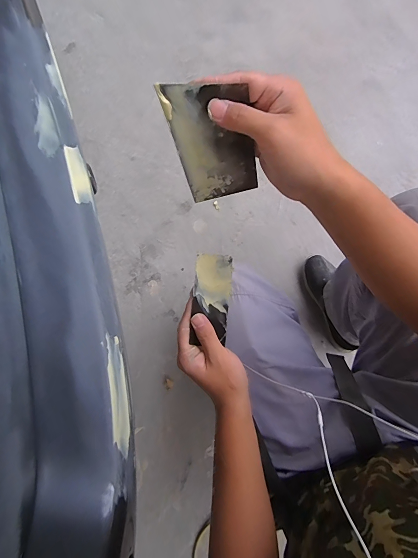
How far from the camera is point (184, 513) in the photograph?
0.760m

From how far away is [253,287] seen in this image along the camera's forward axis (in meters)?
0.605

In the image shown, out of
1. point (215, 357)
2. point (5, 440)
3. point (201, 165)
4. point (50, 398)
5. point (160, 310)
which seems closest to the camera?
point (5, 440)

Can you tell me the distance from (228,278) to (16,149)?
0.269 metres

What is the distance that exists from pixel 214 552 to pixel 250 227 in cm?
70.8

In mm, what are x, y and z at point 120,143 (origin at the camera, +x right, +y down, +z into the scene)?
(-283, -433, 993)

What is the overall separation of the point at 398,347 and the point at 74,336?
43.2cm

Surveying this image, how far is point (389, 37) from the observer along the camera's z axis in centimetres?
95.5

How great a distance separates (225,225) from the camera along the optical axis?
0.882m

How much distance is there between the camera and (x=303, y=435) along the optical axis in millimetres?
456

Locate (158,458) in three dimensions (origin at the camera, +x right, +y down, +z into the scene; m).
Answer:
(-0.128, 0.457, 0.791)

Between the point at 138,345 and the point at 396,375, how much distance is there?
0.602m

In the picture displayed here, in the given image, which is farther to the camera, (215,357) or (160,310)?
(160,310)

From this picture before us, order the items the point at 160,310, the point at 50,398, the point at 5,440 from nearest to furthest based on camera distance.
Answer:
the point at 5,440 → the point at 50,398 → the point at 160,310

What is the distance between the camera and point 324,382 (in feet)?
1.665

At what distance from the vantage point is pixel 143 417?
2.627 feet

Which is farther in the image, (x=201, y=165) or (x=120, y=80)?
(x=120, y=80)

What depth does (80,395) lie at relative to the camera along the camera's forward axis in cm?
27.0

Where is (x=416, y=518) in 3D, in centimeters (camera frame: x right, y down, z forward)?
(17.6, 20.2, 26.3)

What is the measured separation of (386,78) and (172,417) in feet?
3.791

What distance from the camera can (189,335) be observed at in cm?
37.1

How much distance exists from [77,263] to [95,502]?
0.197 m

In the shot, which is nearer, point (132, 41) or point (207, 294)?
point (207, 294)
